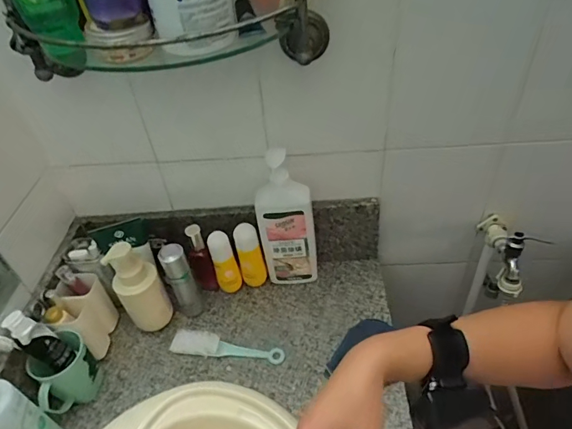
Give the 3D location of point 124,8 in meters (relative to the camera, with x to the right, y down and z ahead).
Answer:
(-0.164, -0.211, 0.432)

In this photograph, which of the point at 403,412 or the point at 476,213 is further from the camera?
the point at 476,213

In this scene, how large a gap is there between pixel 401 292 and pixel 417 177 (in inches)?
11.05

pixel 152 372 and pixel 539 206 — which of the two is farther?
pixel 539 206

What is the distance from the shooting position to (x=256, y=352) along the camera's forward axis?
0.723m

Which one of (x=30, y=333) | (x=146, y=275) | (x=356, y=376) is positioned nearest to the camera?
(x=356, y=376)

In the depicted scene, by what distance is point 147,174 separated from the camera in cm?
74.1

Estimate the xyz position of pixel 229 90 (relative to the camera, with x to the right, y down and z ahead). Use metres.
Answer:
(-0.087, -0.190, 0.651)

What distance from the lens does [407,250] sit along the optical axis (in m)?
0.849

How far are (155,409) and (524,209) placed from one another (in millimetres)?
732

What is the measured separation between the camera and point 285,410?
0.648 metres

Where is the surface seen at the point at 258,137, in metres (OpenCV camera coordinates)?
(-0.046, -0.126, 0.692)

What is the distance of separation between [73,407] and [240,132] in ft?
1.696

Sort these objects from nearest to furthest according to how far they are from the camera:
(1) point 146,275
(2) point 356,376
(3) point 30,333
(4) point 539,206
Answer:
(2) point 356,376
(3) point 30,333
(1) point 146,275
(4) point 539,206

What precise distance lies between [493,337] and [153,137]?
0.563 meters

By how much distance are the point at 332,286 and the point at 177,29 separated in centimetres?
54.2

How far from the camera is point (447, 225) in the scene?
0.816m

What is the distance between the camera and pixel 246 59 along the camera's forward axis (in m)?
0.609

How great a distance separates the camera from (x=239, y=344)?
2.431ft

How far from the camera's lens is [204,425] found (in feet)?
2.075

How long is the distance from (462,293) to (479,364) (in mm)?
532

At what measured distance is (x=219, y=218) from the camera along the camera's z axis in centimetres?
78.5

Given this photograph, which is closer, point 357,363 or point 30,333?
point 357,363
